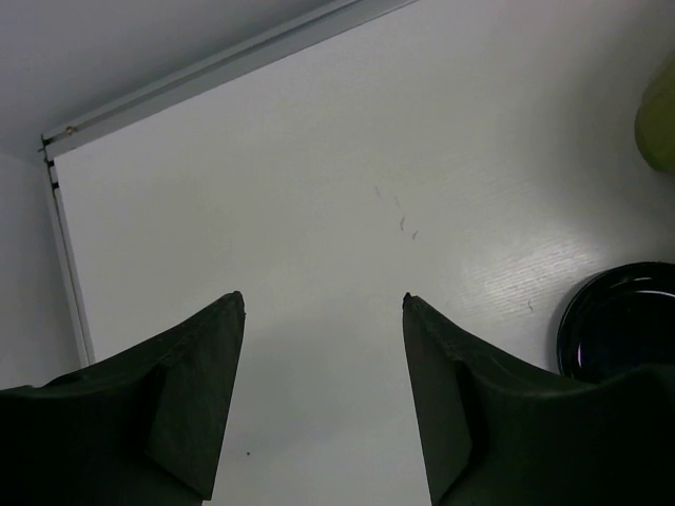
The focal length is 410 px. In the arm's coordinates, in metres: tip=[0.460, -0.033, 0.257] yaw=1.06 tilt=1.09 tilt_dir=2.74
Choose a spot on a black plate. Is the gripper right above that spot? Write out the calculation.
Black plate: at (622, 322)
Where the gripper would land: (386, 327)
Gap right in the picture ≈ 0.199 m
Gap up in the picture ≈ 0.001 m
Picture right, in the arm's axes = (cos(yaw), sin(yaw)) = (cos(1.06), sin(1.06)) = (0.489, 0.872)
Picture up, in the arm's axes = (-sin(yaw), cos(yaw)) = (-0.872, 0.489)
Move = gap right × picture right + gap up × picture up = 0.199 × (0.489, 0.872) + 0.001 × (-0.872, 0.489) = (0.096, 0.174) m
Goal = tip + move = (0.460, -0.033) + (0.096, 0.174) = (0.556, 0.141) m
Length of the move = √(0.096² + 0.174²) = 0.199 m
Lined up (within 0.02 m)? 0.199 ≥ 0.02, so no
